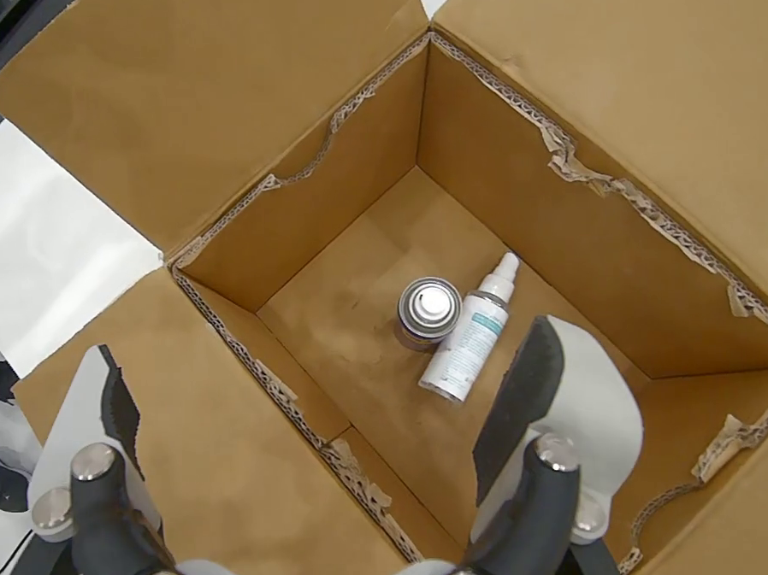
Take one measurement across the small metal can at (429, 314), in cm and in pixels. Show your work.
Physical size ≈ 4.4 cm
Edges: (399, 300), (452, 326)
Size in the image = √((452 − 399)² + (326 − 300)²) = 59 px
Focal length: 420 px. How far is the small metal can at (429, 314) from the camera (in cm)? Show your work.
Depth = focal length × physical size / size in the image = 420 × 4.4 / 59 = 31.3 cm
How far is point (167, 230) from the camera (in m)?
0.26
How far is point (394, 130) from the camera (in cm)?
33.6
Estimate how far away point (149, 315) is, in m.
0.26
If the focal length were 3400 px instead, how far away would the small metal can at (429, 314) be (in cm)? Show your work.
Depth = focal length × physical size / size in the image = 3400 × 4.4 / 59 = 253.6 cm
